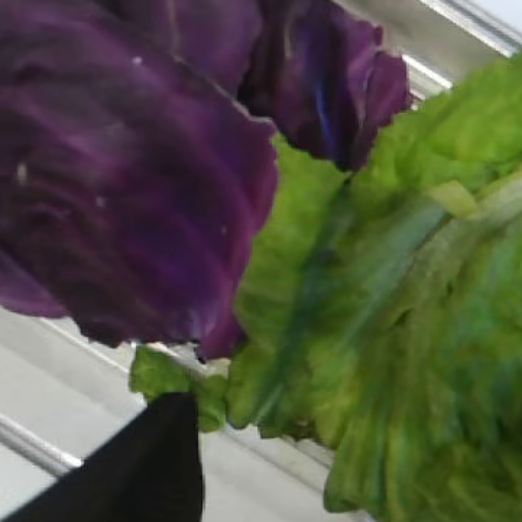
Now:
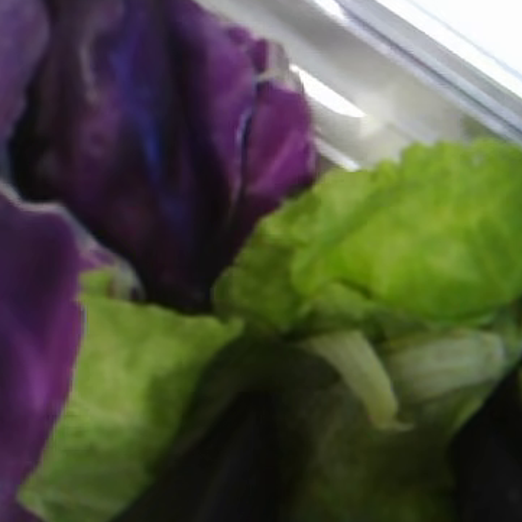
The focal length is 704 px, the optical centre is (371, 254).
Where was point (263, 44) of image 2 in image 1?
[380, 28]
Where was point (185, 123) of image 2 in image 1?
[336, 78]
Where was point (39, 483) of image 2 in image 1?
[252, 286]
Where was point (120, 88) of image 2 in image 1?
[304, 53]
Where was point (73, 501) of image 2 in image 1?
[271, 298]
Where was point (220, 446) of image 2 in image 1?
on the gripper
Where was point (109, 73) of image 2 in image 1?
[298, 44]
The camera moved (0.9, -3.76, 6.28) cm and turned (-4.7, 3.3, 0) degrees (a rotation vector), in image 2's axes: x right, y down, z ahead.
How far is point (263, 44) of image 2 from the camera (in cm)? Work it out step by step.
In image 1: (380, 28)
Lens distortion: small
With the camera's turn undone = (380, 28) rotated by (4.7, -3.3, 0) degrees = (339, -38)
Parallax in y = -38 − 44 = -82 px
Pixels from centre = -38 − 254 = -292 px
Depth = (focal length × move down − pixels from centre × move ahead) ÷ parallax = (704 × (-3.76) − (-292) × 6.28) ÷ (-82) = (-2647.04 − (-1833.76)) ÷ (-82) = -813.28 ÷ (-82) = 9.9 cm
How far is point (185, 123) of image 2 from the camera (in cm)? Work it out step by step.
In image 1: (336, 78)
Lens distortion: small
With the camera's turn undone = (336, 78) rotated by (4.7, -3.3, 0) degrees = (294, 14)
Parallax in x = 294 − 185 = 109 px
Pixels from centre = 294 − 371 = -77 px
Depth = (focal length × move right − pixels from centre × move ahead) ÷ parallax = (704 × 0.9 − (-77) × 6.28) ÷ 109 = (633.6 − (-483.56)) ÷ 109 = 1117.16 ÷ 109 = 10.2 cm
